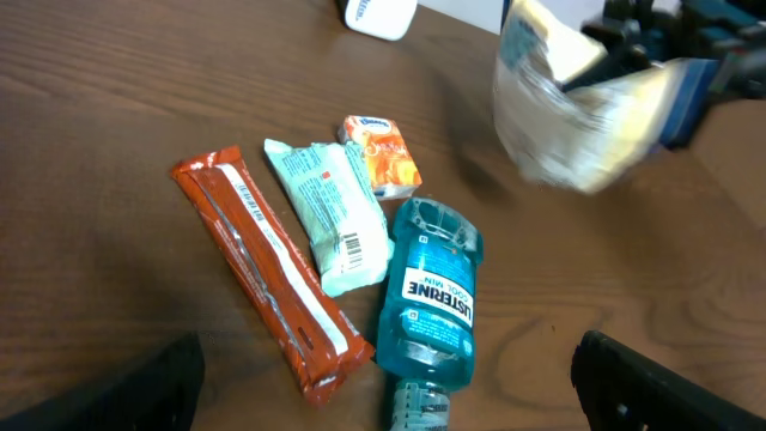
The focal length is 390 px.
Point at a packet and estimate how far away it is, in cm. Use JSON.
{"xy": [326, 348], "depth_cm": 22.9}
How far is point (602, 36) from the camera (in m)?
0.30
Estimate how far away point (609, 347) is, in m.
0.08
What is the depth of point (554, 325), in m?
0.34
